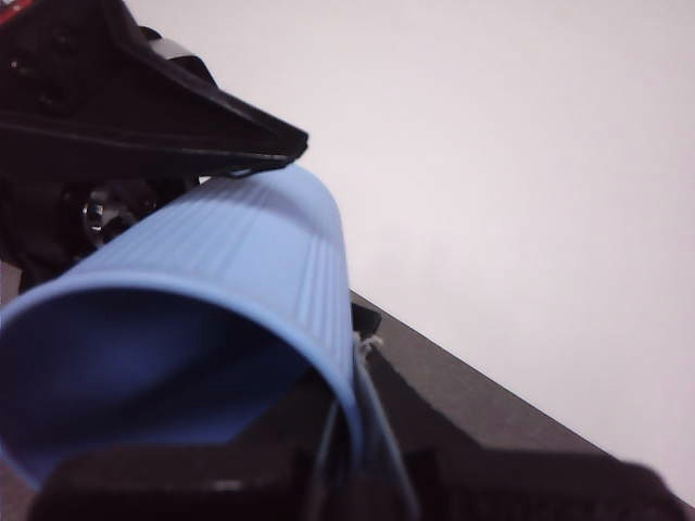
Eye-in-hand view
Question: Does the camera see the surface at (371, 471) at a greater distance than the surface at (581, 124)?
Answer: No.

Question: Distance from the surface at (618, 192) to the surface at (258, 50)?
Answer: 61.8 cm.

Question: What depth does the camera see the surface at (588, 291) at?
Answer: 76.1 cm.

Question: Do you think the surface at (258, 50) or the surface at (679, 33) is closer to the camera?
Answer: The surface at (679, 33).

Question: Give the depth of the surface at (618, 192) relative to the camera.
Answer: 70.3 cm.

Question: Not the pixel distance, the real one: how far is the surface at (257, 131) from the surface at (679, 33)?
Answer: 70.5 cm.

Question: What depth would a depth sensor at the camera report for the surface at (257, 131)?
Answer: 13.8 cm.

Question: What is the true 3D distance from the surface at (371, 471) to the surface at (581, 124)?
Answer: 71.3 cm.

